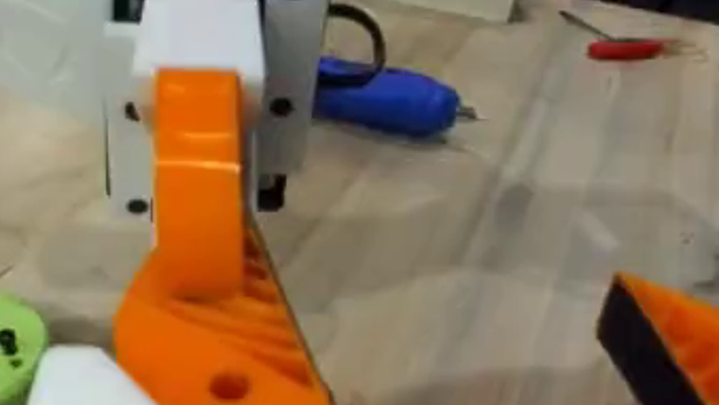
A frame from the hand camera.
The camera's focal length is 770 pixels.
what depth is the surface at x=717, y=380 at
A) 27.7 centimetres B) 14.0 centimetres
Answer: B)
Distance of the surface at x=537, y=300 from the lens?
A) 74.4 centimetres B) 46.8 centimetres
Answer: B)
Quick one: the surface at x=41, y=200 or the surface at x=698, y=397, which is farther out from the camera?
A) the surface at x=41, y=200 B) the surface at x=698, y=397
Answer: A)
